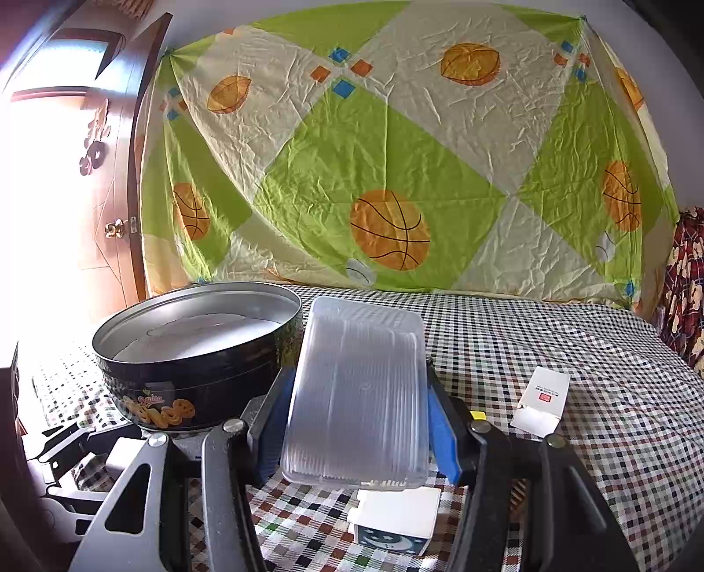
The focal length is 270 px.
The camera is separated from point x=190, y=241 by five hundred ninety-seven millimetres.
The vector from point x=483, y=391 to point x=169, y=236 has a length of eight hundred twenty-eight millimetres.
Between point x=352, y=112 and point x=483, y=391, the one more in the foreground is point x=483, y=391.
As for point x=358, y=408 and point x=440, y=218, the farther away is point x=440, y=218.
The camera's distance to point x=169, y=236 comes out to six hundred thirty-six millimetres.
The z-distance from the camera to point x=448, y=236 is four hundred seventy-six millimetres.
The vector from point x=358, y=408 to point x=190, y=241 has a length of six hundred ninety-four millimetres.
